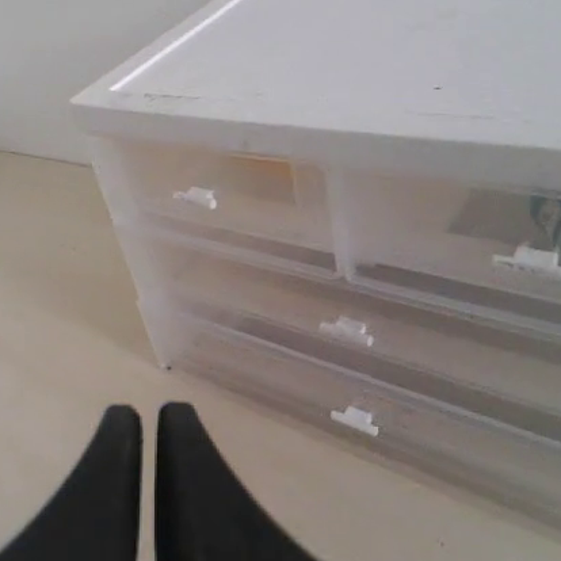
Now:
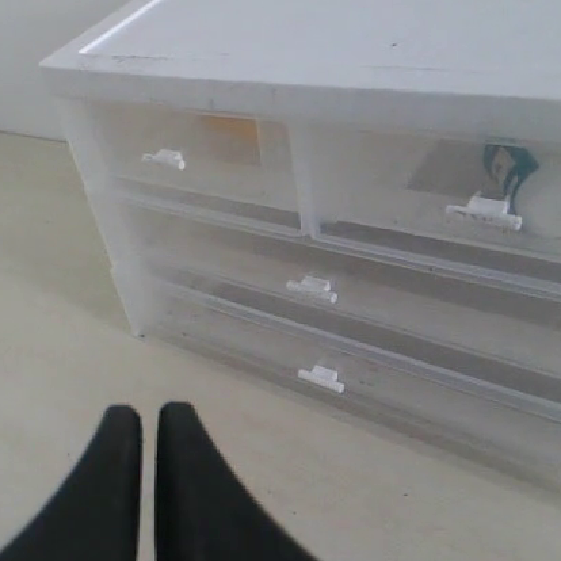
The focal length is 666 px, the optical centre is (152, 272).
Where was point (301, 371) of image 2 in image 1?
[334, 413]
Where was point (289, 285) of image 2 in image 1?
[323, 326]
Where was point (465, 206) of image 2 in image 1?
[512, 256]
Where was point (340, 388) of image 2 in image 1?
[375, 431]
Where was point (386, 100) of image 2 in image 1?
[429, 148]
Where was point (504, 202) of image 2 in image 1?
[554, 254]
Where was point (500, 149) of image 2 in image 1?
[549, 200]
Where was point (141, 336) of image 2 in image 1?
[168, 369]
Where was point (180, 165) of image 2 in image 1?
[212, 205]
